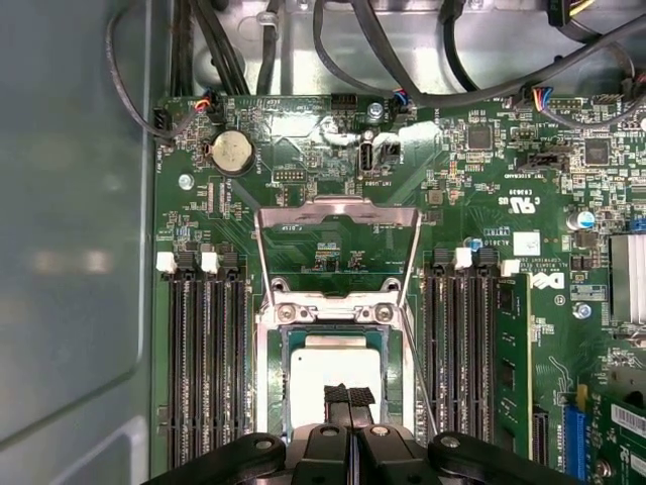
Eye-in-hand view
Depth of the white logo located at [548, 282] from the viewer?
Answer: approximately 19.5 centimeters
How far into the scene is the green board located at [483, 202], counting from the camera?
Answer: approximately 19.7 centimeters
Find the distance between the cpu located at [325, 361] and the camera.
Answer: approximately 18.6 centimeters
Please report the distance between the lens and the cover located at [337, 209].
Answer: approximately 19.5 centimeters
What's the range from the camera to the point at [486, 168]?
Answer: approximately 19.8 centimeters
The point at [177, 166] to the cover located at [337, 209], how far?
Answer: approximately 8.4 centimeters
